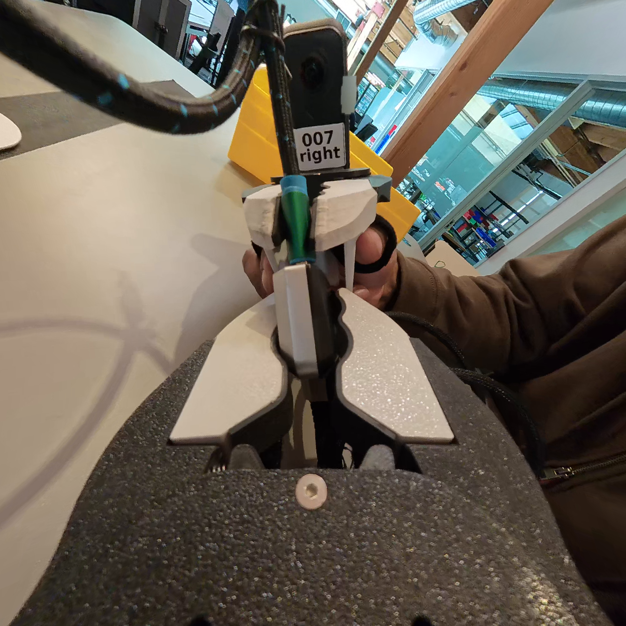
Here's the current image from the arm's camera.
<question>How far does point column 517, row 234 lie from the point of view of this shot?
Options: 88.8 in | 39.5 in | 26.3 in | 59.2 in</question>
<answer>88.8 in</answer>
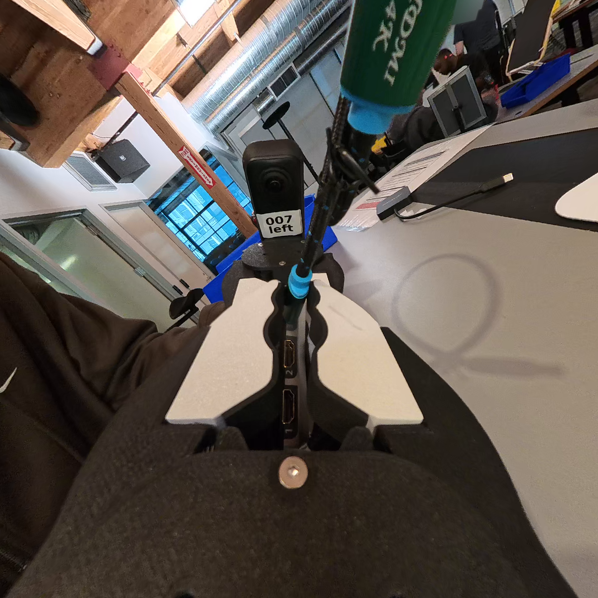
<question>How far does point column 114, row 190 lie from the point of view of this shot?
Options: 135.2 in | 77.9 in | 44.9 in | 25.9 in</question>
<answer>135.2 in</answer>
